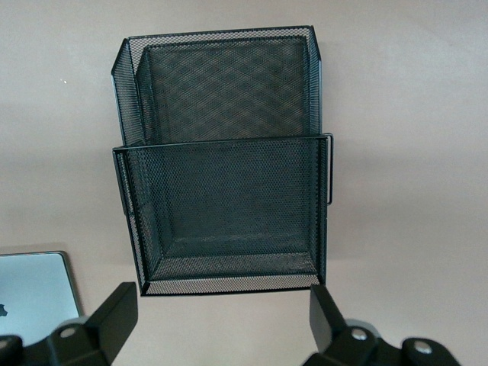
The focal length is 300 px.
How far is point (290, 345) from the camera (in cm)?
59.7
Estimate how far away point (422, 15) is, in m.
0.431
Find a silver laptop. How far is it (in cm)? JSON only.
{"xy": [38, 299], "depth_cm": 57.2}
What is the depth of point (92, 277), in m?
0.561
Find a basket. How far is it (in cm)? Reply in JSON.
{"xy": [226, 215], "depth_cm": 51.5}
